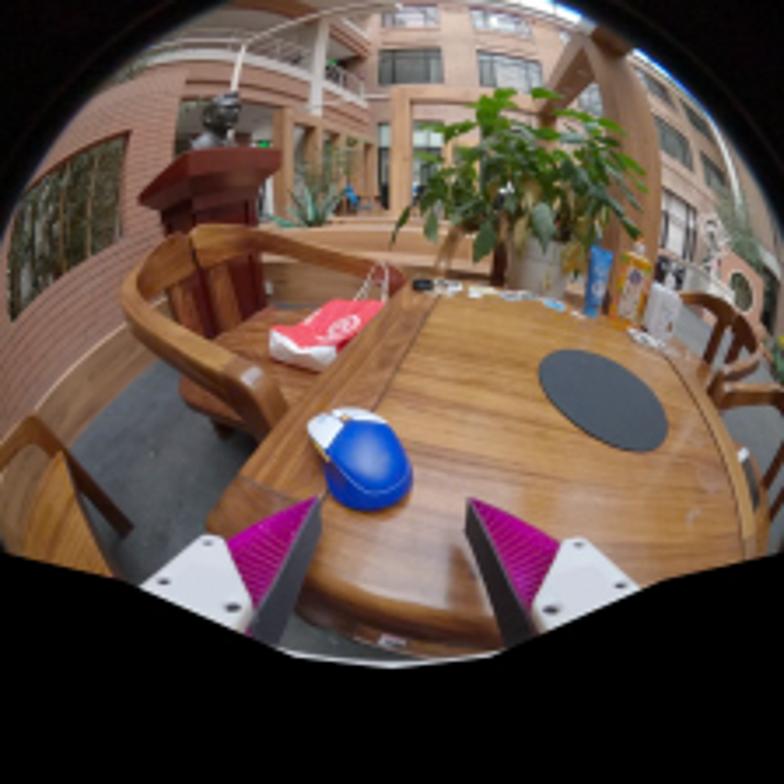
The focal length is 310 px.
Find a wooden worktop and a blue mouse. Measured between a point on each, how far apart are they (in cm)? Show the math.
Wooden worktop: pixel (491, 439), depth ≈ 27.8 cm
Blue mouse: pixel (365, 460), depth ≈ 21.7 cm
Gap across the image ≈ 11.3 cm
Depth gap = 27.8 − 21.7 = 6.1 cm
Total distance = √(gap across the image² + depth gap²) = √(11.3² + 6.1²) = 12.8 cm
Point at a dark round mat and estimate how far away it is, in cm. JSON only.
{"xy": [603, 400], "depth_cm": 32.1}
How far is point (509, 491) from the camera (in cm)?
23.0
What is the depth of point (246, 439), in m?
1.011
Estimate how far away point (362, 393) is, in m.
0.330
